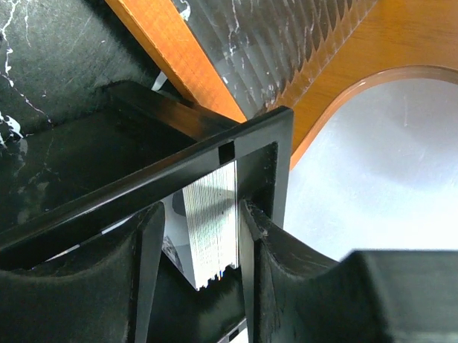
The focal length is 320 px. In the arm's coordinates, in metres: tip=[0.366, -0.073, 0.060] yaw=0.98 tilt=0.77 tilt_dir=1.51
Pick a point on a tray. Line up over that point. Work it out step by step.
Tray: pixel (123, 183)
Where the gripper would land: (199, 206)
Offset right in the image ~ -0.041 m
Offset up in the image ~ 0.038 m
Image right, in the arm's axes = (cos(yaw), sin(yaw)) = (cos(0.98), sin(0.98)) = (0.557, 0.830)
Image up, in the arm's axes = (-sin(yaw), cos(yaw)) = (-0.830, 0.557)
Move = offset right * image right + offset up * image up = -0.041 * (0.557, 0.830) + 0.038 * (-0.830, 0.557) = (-0.054, -0.013) m
New position = tip + move = (0.366, -0.073) + (-0.054, -0.013) = (0.312, -0.086) m
Distance to move = sqrt((-0.054)**2 + (-0.013)**2) = 0.056 m
Lined up to begin with (within 0.02 m)? 0.056 >= 0.02, so no
